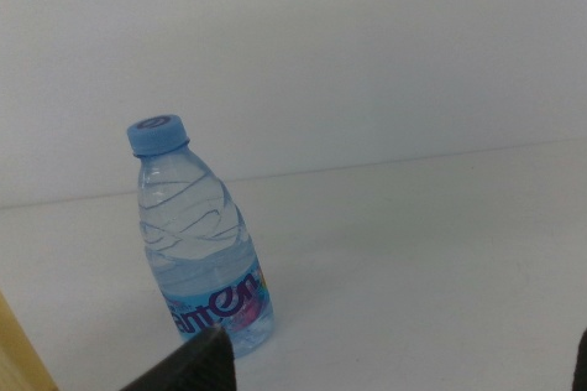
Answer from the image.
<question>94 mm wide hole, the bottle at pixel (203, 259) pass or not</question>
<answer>yes</answer>
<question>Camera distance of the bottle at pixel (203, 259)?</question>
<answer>34.4 cm</answer>
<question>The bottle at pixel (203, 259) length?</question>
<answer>16.5 cm</answer>
